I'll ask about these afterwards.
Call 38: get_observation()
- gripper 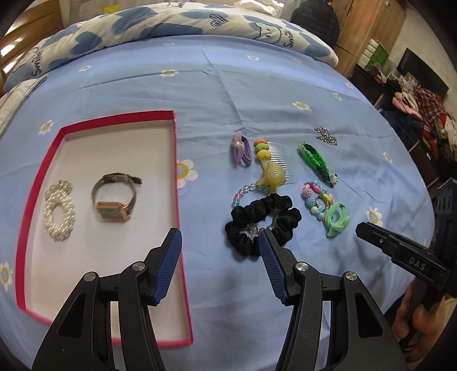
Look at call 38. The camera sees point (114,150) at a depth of 0.216 m.
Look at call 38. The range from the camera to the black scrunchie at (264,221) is 0.195 m.
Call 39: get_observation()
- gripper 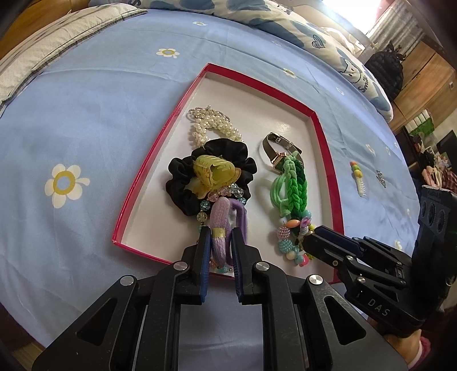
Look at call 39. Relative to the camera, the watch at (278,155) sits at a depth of 0.190 m.
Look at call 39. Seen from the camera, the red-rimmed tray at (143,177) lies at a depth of 0.125 m.
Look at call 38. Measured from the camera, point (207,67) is 0.389 m away.
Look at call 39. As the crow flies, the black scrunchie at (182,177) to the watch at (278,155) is 0.112 m.
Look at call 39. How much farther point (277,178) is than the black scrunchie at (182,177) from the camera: 0.051 m.
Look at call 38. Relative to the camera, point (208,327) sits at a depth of 0.125 m.
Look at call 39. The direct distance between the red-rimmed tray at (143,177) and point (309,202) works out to 0.186 m.
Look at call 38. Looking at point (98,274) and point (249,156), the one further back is point (249,156).
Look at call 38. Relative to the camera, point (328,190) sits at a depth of 0.240 m.
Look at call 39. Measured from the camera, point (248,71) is 0.308 m away.
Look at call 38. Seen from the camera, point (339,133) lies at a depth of 0.342 m.
